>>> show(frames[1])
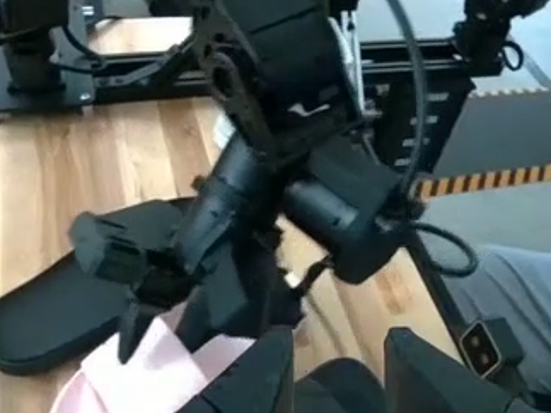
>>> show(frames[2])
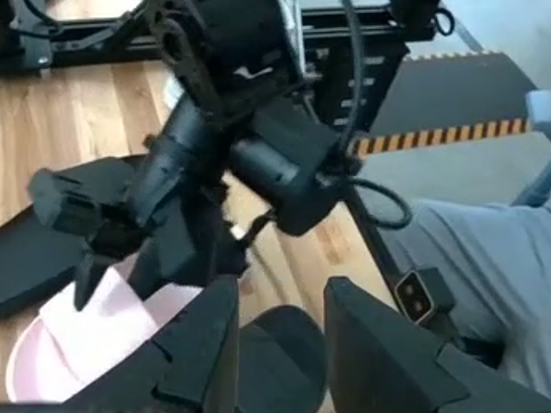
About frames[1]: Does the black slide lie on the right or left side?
Left.
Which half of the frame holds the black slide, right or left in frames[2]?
Left.
